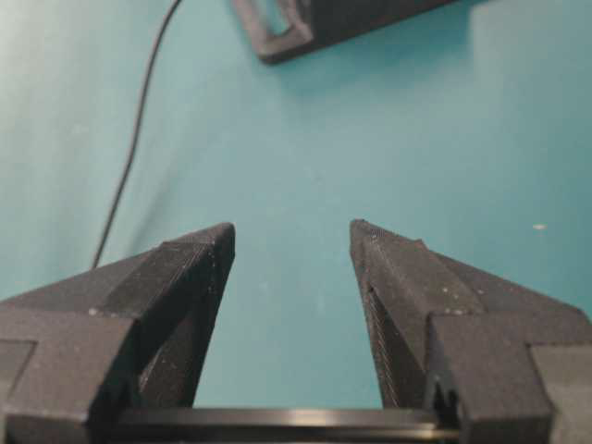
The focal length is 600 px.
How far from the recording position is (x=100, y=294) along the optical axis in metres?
0.09

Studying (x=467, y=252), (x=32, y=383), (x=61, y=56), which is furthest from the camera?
(x=61, y=56)

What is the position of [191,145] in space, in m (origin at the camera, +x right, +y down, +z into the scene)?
(-0.058, -0.048, 0.344)

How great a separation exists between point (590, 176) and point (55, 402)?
28.9 centimetres

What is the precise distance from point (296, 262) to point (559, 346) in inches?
8.87

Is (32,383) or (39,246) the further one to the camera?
(39,246)

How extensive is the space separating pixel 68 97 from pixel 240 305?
7.44 inches

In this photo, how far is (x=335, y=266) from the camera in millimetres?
297

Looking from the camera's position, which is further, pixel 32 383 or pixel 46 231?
pixel 46 231

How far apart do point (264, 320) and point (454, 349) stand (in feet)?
0.71

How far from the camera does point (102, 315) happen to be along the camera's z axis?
8.3 cm

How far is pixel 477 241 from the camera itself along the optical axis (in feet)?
0.95

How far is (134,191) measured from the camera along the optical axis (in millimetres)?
336

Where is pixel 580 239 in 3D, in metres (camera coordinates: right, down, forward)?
(0.135, 0.005, 0.281)

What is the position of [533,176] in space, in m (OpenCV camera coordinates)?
(0.121, -0.026, 0.301)

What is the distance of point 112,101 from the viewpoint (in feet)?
1.23

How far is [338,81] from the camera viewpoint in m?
0.34

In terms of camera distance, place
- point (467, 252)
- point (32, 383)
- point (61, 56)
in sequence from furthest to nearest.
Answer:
point (61, 56)
point (467, 252)
point (32, 383)

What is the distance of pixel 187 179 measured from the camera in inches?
13.17

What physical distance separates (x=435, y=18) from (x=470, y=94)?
57mm

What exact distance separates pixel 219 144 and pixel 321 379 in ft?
0.48

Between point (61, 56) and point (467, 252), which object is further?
point (61, 56)

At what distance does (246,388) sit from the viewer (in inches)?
10.95
